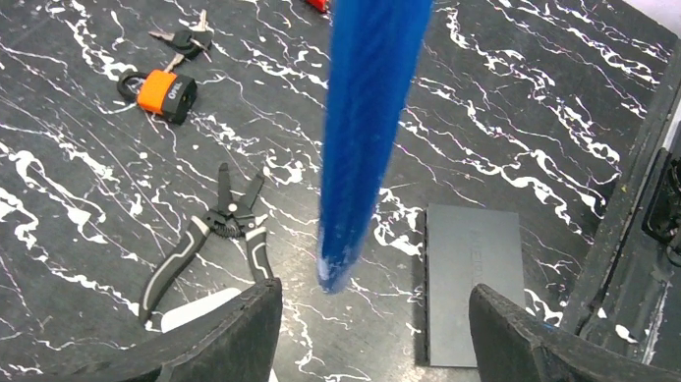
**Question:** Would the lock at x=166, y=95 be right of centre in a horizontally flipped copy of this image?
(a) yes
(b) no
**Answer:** (a)

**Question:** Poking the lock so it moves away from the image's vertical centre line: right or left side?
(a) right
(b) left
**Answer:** (a)

